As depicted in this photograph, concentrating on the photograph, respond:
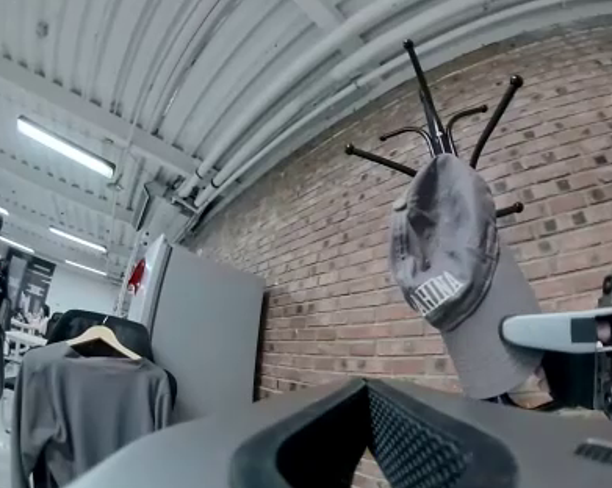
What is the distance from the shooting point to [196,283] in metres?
1.012

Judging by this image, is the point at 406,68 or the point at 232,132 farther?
the point at 232,132

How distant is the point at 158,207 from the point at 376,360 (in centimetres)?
311.2

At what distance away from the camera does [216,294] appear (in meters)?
1.062

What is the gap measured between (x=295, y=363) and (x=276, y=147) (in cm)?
158.5

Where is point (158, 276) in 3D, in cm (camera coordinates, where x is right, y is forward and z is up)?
(-59.1, 91.1, -11.4)

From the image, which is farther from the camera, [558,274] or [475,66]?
[475,66]

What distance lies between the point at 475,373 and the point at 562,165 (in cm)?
78.7

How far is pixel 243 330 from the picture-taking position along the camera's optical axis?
3.598 feet

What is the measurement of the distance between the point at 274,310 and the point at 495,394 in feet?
3.763

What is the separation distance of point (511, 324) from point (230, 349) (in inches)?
43.10

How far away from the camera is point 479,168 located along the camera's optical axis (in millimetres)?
673

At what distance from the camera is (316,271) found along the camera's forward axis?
1.088 metres

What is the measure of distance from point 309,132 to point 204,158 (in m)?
1.371

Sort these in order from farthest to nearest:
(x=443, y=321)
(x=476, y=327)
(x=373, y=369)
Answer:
(x=373, y=369), (x=443, y=321), (x=476, y=327)

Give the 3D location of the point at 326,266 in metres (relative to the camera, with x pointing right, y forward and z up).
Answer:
(0.088, 1.052, -0.101)

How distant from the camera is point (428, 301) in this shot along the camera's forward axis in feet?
0.641

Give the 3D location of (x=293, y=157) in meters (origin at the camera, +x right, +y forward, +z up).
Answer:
(-0.108, 1.803, 0.660)

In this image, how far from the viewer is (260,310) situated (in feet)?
3.935

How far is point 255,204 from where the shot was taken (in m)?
1.952

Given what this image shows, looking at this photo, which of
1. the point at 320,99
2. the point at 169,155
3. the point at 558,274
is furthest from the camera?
the point at 169,155

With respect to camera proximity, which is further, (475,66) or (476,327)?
(475,66)

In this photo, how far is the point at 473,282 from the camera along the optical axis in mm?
171
